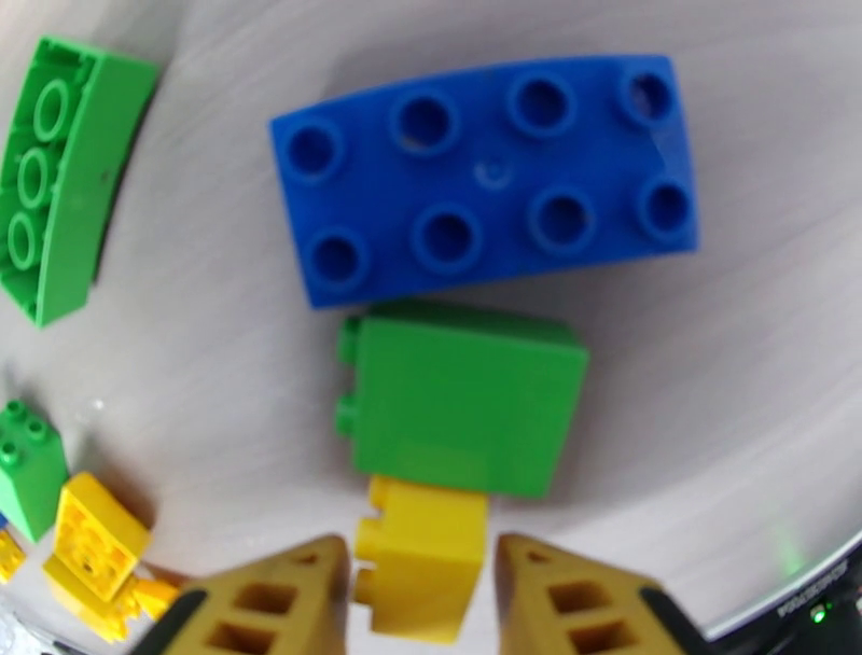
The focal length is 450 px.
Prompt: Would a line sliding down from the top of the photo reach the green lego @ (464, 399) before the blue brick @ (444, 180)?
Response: no

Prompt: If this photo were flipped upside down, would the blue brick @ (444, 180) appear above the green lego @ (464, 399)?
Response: no

